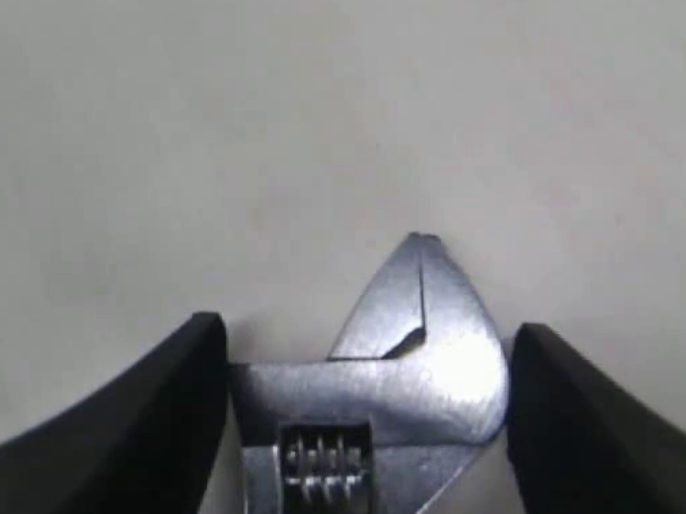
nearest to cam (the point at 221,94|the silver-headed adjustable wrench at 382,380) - the silver-headed adjustable wrench at 382,380
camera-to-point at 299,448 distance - 7.6 cm
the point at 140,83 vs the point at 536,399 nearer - the point at 536,399
